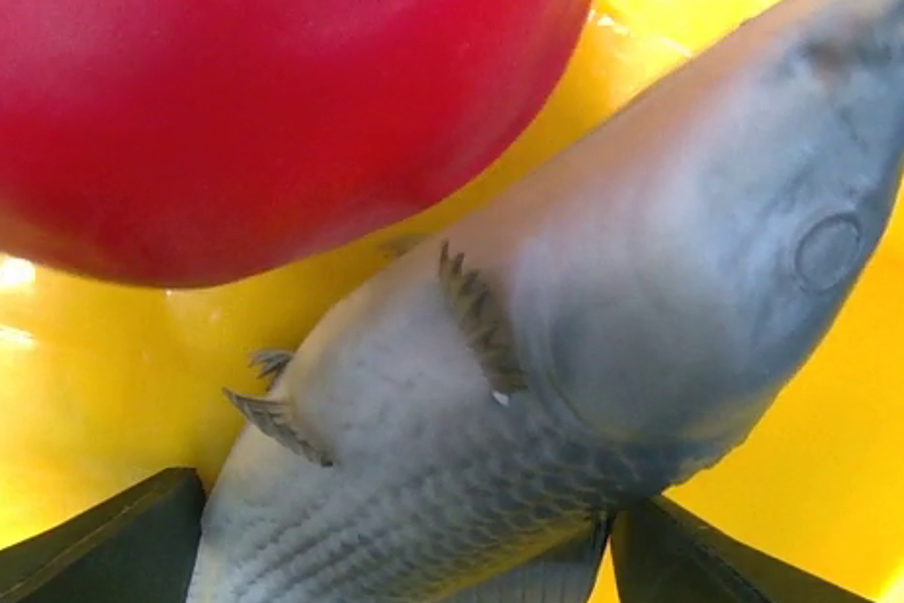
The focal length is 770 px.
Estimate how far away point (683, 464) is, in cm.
9.6
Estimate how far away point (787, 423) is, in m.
0.140
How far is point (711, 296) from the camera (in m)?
0.078
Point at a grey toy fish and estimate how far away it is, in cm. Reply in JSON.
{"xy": [584, 374], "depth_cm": 8.8}
